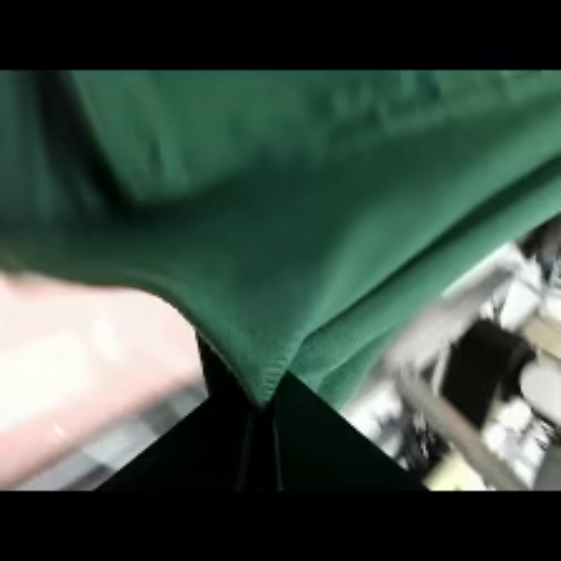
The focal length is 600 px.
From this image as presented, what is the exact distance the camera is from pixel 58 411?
335 mm

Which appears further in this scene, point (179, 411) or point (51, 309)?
point (179, 411)

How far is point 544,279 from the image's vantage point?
3.337ft

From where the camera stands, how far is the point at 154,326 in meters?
0.360

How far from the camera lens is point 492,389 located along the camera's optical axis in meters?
0.756

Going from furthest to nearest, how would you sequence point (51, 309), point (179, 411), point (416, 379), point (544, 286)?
point (544, 286) → point (416, 379) → point (179, 411) → point (51, 309)

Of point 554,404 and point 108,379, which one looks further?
point 554,404

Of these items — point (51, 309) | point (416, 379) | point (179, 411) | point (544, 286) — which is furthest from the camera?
point (544, 286)

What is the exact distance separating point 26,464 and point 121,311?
10.0 cm

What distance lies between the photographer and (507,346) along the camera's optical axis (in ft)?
2.474

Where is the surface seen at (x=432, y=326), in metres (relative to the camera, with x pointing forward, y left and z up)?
(0.711, -0.201, -0.044)

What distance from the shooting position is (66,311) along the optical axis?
30.7 centimetres

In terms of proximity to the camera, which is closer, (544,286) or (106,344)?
(106,344)

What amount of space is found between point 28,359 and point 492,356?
24.03 inches

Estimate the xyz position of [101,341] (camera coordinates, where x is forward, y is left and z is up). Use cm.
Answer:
(33.4, 8.9, -2.9)

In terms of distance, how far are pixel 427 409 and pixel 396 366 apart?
0.196 ft

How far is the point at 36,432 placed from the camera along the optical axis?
1.087 ft

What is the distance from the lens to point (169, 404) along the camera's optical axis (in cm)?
40.0

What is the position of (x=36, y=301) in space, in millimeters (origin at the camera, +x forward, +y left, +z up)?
(291, 109, -6)

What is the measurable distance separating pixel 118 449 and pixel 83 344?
9.2cm

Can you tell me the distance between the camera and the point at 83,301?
312 millimetres

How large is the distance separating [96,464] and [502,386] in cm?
55.0

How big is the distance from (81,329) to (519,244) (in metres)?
0.708
